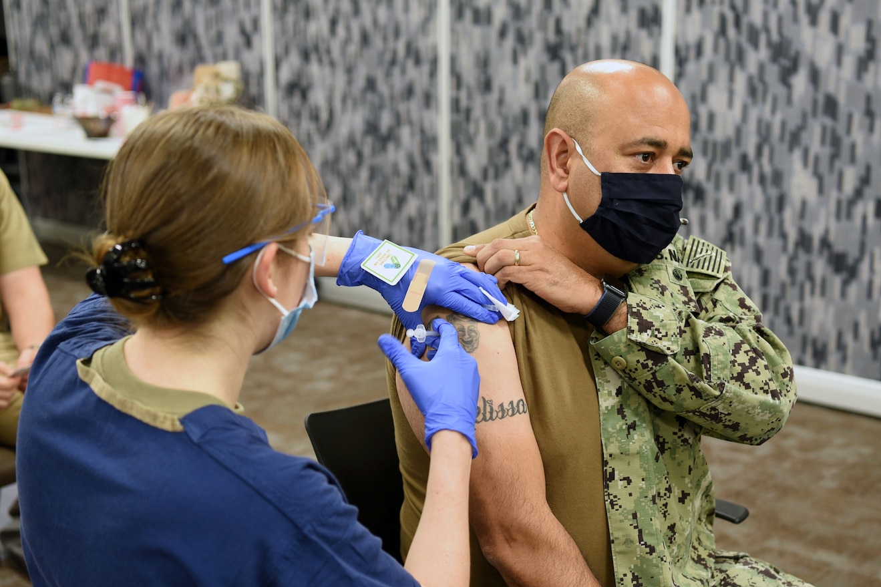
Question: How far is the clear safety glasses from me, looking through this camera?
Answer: 139 centimeters

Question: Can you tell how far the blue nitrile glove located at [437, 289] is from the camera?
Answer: 172 centimeters

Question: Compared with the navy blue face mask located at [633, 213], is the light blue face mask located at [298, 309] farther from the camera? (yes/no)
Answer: no

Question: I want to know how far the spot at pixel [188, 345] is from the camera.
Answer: 139 centimeters

